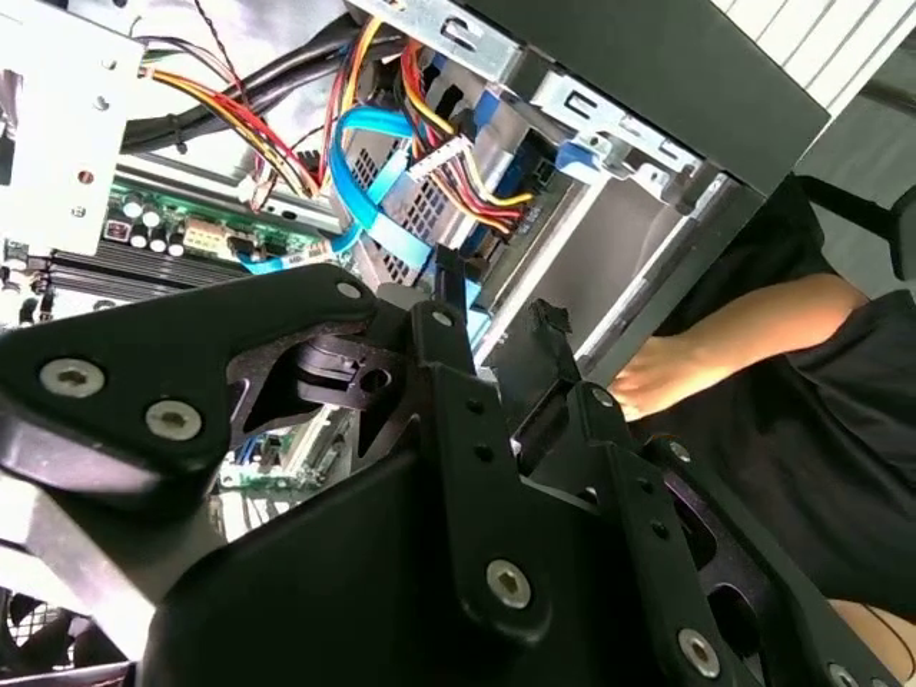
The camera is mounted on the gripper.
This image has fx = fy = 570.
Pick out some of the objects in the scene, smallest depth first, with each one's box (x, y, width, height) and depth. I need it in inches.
blue ribbon cable: [329, 107, 102, 162]; 6.3 in
black cable: [122, 21, 279, 132]; 9.4 in
blue ribbon cable: [331, 150, 77, 103]; 10.3 in
blue ribbon cable: [238, 255, 47, 20]; 11.7 in
green circuit board: [102, 182, 219, 78]; 12.0 in

